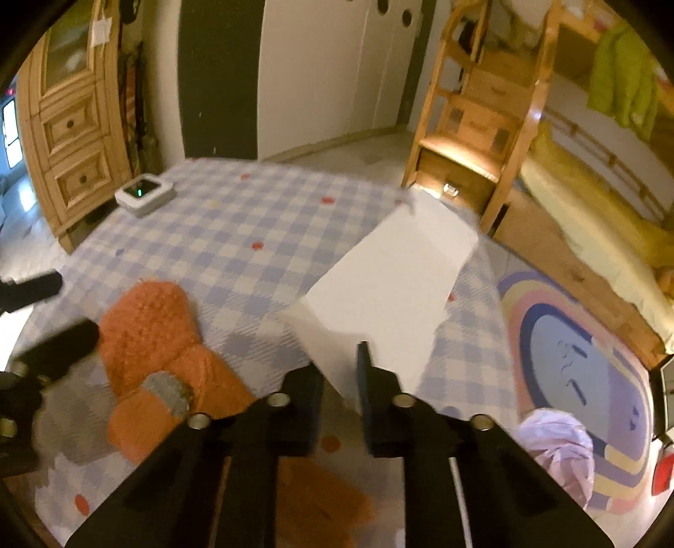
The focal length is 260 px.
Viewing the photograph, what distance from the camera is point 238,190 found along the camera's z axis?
26.0 centimetres

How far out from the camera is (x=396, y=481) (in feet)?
0.338

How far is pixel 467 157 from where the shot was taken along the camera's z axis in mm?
1001

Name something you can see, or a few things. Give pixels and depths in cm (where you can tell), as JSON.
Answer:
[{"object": "white paper", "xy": [391, 287]}, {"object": "table", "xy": [252, 219], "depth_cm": 22.5}]

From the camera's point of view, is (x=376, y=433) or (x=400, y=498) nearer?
(x=376, y=433)

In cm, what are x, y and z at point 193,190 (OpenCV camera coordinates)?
(-17.2, -11.3, 25.5)

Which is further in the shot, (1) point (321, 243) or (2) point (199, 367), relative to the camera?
(1) point (321, 243)

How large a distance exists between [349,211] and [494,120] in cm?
132.9

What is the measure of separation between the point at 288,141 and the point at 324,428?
1408 mm

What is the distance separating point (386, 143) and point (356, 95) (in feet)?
1.554

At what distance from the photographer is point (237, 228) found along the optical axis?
21.5 centimetres

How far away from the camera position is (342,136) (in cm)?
153.7

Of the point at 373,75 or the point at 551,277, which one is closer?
the point at 551,277

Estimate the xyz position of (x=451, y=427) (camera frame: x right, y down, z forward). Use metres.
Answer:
(0.036, 0.045, 0.069)

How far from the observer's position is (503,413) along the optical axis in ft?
0.440

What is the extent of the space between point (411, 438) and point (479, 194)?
131.8 centimetres

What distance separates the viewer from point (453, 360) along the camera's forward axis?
15.6cm

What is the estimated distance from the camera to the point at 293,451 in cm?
6.2
